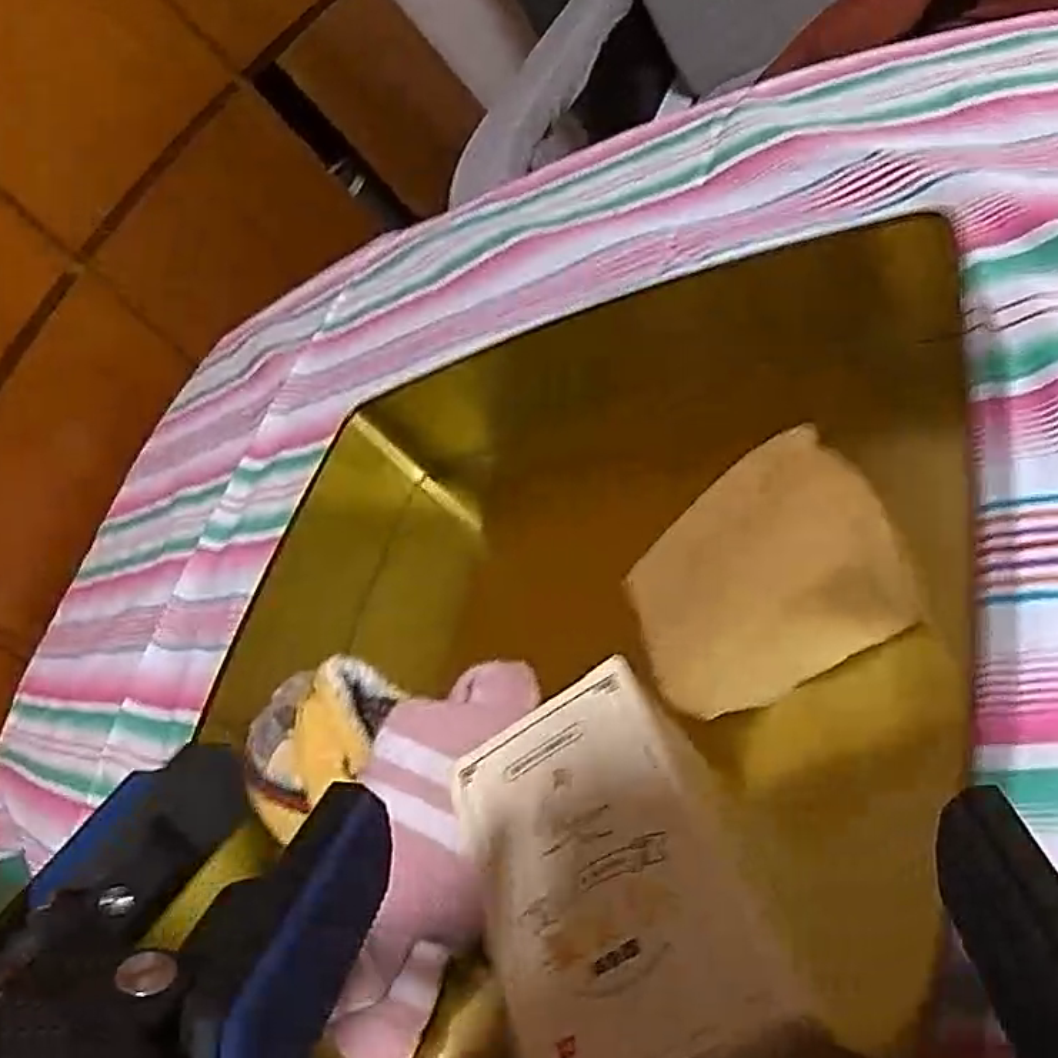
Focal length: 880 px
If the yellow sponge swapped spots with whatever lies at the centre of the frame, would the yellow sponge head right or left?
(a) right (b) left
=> (b)
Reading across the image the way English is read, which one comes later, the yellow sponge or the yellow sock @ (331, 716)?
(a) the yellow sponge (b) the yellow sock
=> (a)
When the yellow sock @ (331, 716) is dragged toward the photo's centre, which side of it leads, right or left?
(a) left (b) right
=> (b)
